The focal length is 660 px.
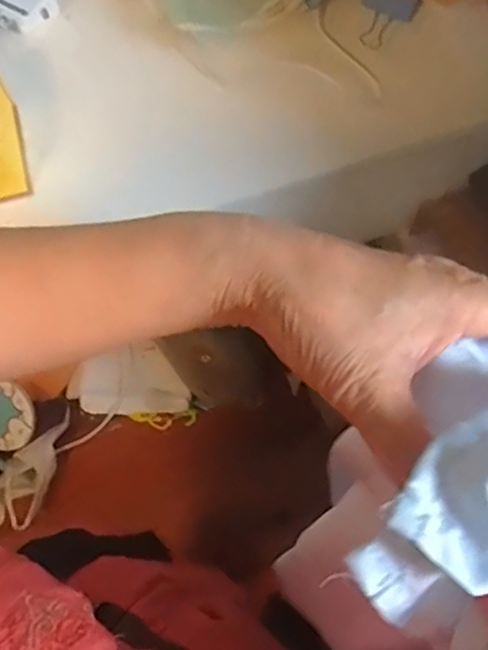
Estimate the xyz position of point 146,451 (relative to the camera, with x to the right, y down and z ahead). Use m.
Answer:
(-0.194, 0.254, 1.319)

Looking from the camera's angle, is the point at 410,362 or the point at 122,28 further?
the point at 122,28

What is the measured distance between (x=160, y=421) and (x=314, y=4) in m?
0.87

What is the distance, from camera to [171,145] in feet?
1.99

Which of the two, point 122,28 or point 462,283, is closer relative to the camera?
point 462,283

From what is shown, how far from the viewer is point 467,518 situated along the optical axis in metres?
0.20

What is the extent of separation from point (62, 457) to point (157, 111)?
2.913 feet

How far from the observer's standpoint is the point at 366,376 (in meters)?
0.24

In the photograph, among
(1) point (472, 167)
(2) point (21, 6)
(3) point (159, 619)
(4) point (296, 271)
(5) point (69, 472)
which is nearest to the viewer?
(4) point (296, 271)

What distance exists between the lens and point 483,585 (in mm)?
188

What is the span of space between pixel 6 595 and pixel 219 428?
3.474ft

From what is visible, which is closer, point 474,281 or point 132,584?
point 474,281

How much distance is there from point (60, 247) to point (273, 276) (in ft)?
0.28

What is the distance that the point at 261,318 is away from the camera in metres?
0.25

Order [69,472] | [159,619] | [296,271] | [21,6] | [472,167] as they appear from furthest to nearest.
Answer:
[69,472] → [472,167] → [21,6] → [159,619] → [296,271]

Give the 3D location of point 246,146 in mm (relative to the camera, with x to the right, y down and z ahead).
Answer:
(3, -161, 607)

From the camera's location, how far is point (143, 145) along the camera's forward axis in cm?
60.7

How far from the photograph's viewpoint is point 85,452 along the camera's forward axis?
4.304 feet

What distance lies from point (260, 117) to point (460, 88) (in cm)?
18.0

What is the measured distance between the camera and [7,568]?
0.27 metres

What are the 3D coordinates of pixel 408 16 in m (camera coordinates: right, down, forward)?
(0.154, -0.289, 0.635)

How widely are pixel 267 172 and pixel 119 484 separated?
0.88 meters

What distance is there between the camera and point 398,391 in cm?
23.7
